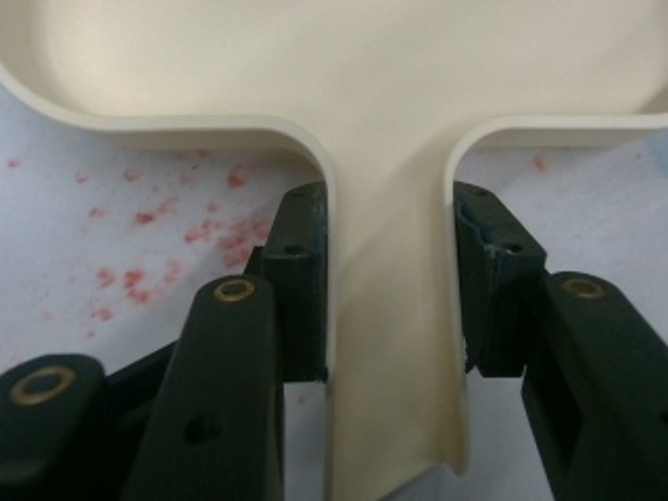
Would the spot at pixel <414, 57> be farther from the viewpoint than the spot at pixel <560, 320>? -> yes
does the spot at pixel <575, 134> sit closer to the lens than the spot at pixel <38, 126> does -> yes
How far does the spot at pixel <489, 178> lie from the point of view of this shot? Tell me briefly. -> Looks like 4.4 inches.
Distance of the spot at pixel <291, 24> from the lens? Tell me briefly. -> Somewhere near 4.3 inches.
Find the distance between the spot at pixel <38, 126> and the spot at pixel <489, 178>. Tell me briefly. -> 4.6 inches or so.
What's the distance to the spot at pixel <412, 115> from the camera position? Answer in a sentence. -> It's about 4.0 inches away.
